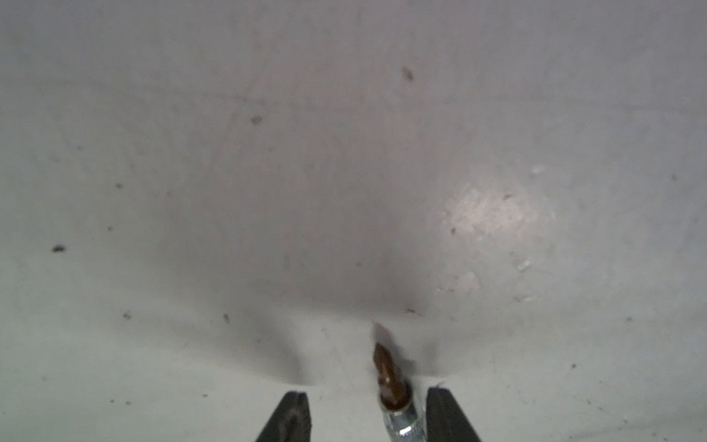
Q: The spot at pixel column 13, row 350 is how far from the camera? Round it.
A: 4 in.
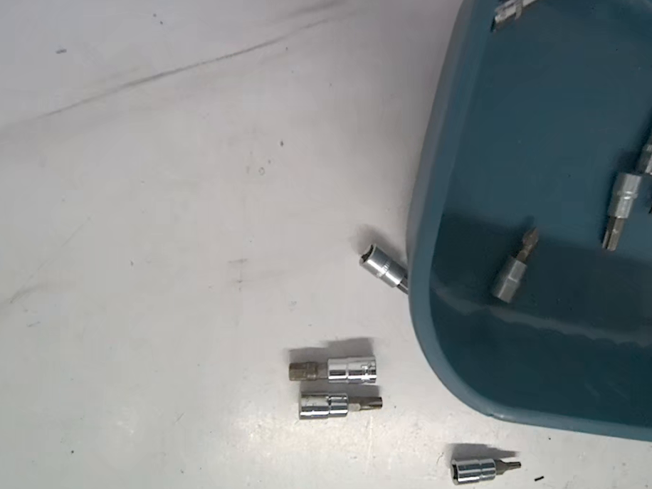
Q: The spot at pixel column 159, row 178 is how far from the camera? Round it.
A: 7 in.
